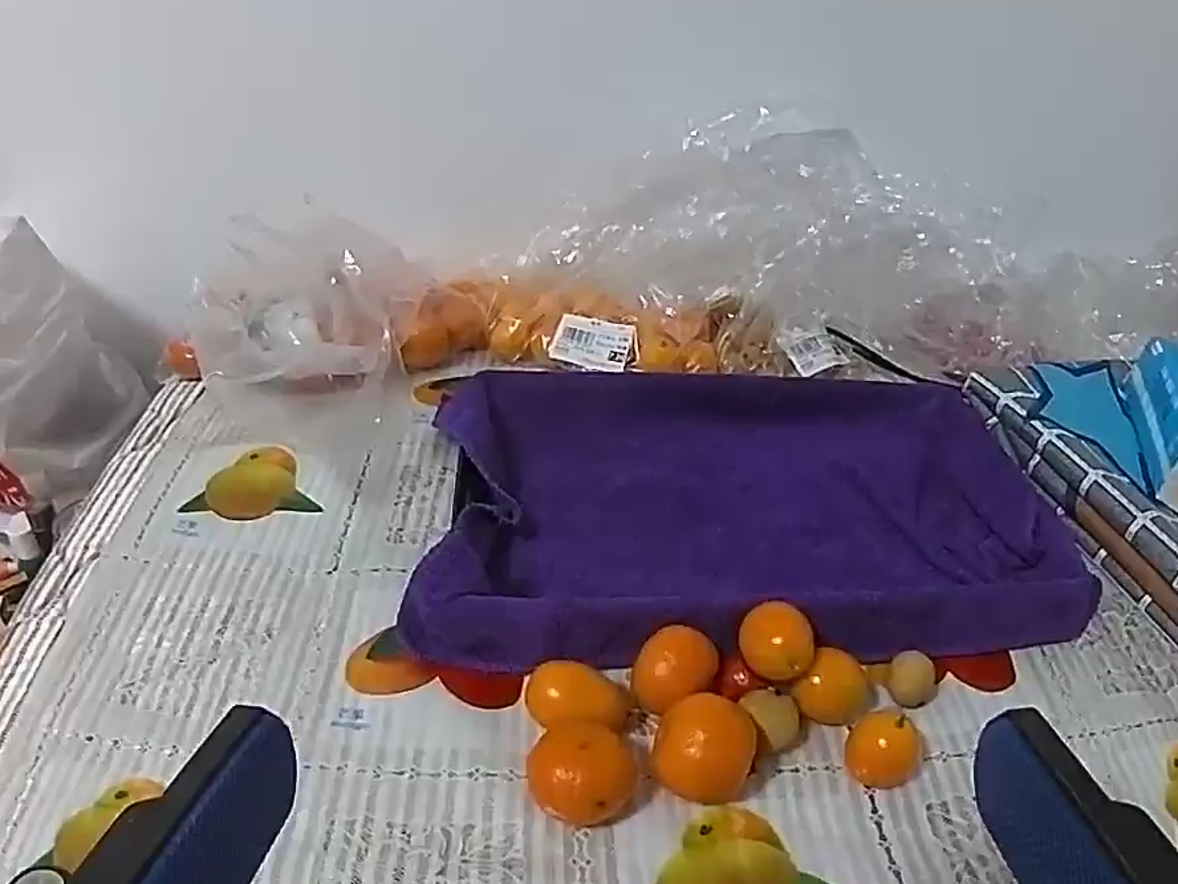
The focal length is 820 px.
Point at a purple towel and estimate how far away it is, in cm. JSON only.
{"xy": [633, 502], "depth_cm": 46.1}
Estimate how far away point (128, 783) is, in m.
0.281
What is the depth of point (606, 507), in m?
0.456
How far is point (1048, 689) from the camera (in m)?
0.370
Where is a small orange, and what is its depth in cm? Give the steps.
Position in the image: (706, 736)
Edge pixels: (684, 798), (724, 698)
Apparent span = sqrt((724 - 684)**2 + (798 - 698)**2) = 108 px
Actual span ~ 4.2 cm
Depth = focal length * actual span / apparent span = 820 * 4.2 / 108 = 31.9 cm
